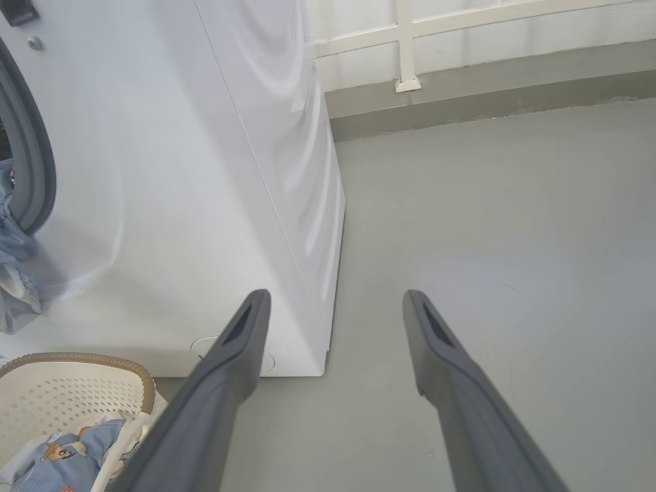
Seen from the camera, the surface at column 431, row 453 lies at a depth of 35.9 cm.
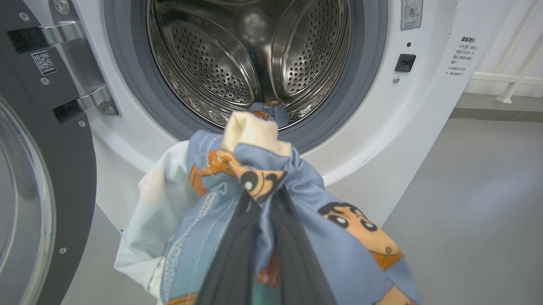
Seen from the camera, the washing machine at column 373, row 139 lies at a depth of 33.0 cm.
